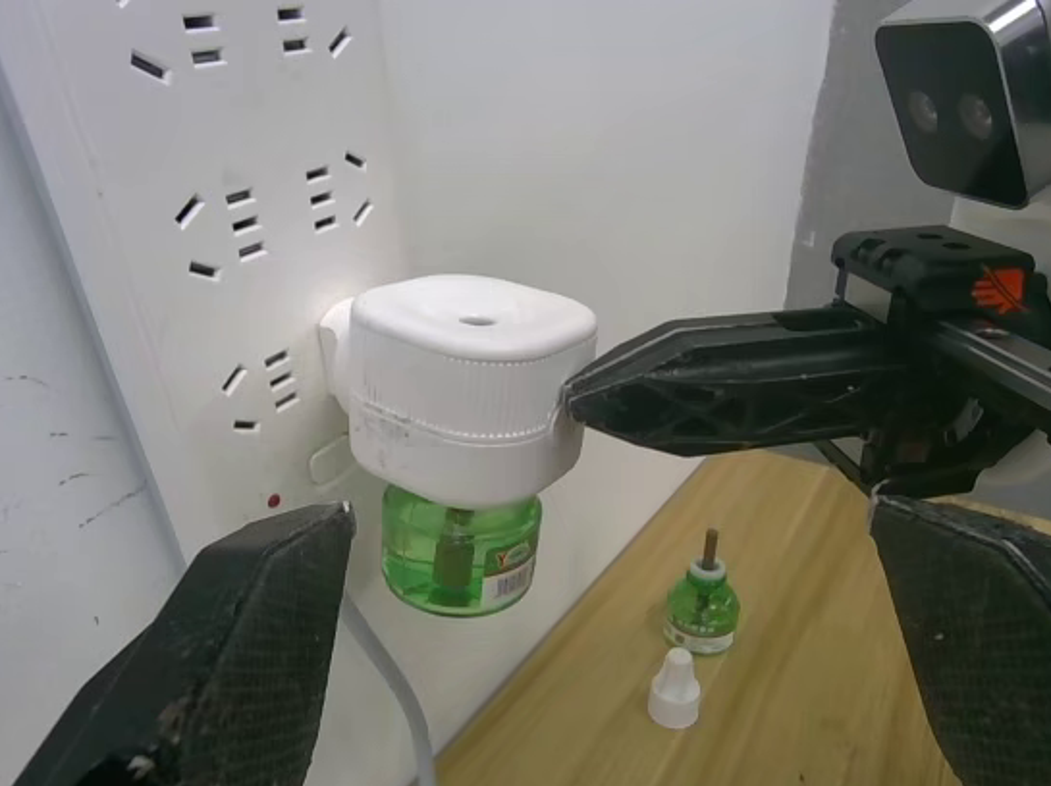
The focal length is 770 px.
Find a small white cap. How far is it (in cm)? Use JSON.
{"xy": [673, 690], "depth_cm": 39.8}
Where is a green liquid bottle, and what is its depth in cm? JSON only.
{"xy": [461, 550], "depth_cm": 19.0}
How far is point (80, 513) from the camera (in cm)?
18.8
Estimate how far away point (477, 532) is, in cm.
18.8
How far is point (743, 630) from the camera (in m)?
0.474
